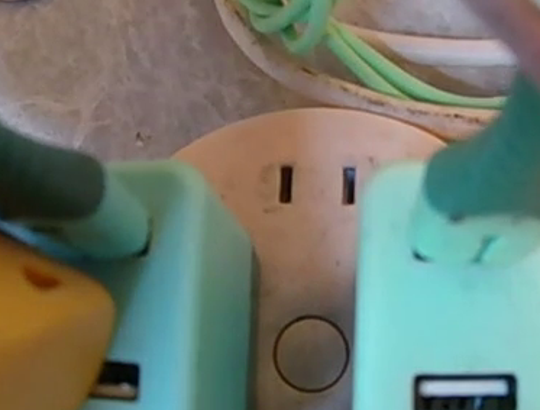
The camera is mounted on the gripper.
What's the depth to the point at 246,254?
Roughly 10.4 cm from the viewpoint.
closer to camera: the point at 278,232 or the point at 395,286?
The point at 395,286 is closer to the camera.
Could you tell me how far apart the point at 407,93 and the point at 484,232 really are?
About 9.2 cm, straight-line.
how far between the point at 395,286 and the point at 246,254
Close to 3.9 cm.
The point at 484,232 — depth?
Close to 6.4 cm.
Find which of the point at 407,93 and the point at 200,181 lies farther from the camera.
The point at 407,93 lies farther out.
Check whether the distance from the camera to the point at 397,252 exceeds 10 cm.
no
